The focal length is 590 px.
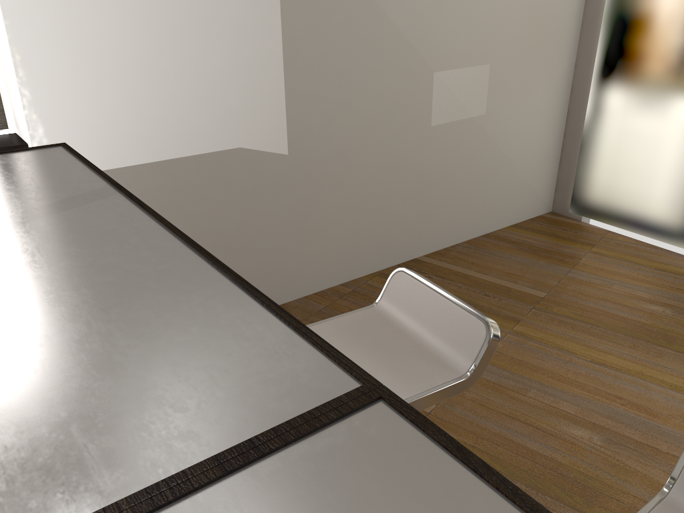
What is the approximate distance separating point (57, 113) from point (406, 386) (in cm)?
170

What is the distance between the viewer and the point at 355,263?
3413 mm

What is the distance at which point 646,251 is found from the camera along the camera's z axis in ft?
12.5

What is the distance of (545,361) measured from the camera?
2.71 metres

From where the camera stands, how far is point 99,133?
7.62ft

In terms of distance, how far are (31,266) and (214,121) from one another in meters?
1.70

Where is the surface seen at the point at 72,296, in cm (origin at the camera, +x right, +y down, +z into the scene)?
(-42, 6, 92)

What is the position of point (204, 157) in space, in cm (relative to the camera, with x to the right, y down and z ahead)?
(-61, -44, 262)

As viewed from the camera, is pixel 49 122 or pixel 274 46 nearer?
pixel 49 122

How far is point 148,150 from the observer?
96.9 inches

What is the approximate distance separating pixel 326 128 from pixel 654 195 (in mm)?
2253

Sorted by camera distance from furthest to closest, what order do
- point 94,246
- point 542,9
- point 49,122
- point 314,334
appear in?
1. point 542,9
2. point 49,122
3. point 94,246
4. point 314,334

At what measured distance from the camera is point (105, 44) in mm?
2226

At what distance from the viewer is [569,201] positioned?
4.33 metres

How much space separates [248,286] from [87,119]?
5.50 feet

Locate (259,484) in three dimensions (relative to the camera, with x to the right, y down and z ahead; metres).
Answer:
(-0.08, 0.22, 0.57)

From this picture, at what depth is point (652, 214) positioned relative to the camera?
384 cm

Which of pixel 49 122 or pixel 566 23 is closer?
pixel 49 122

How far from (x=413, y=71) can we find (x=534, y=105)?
1.15m

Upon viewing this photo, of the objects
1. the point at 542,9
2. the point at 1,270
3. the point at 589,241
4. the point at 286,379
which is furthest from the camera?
the point at 589,241

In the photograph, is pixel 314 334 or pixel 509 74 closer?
pixel 314 334

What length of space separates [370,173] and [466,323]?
192cm

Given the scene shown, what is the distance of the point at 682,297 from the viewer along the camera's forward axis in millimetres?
3256
